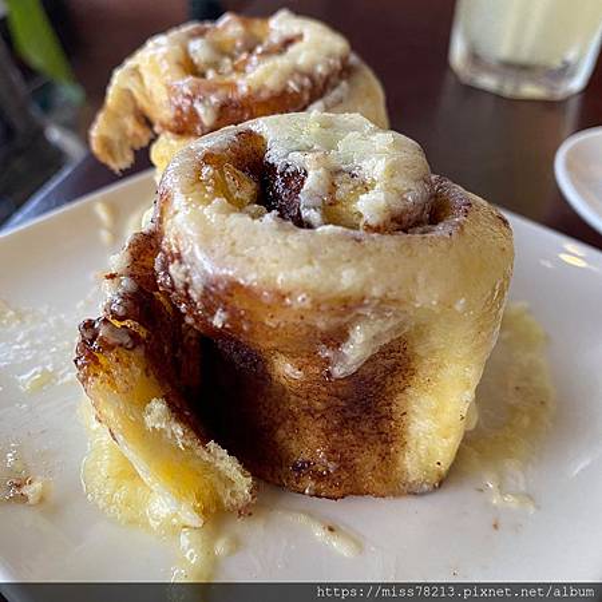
> Is the camera more than 10 centimetres away from the cinnamon roll near (332, 300)? Answer yes or no.
yes
> Tell me the distance from the camera to the point at (153, 456).
about 26 centimetres
> What's the camera depth reading for the point at (170, 125)?
about 33 centimetres
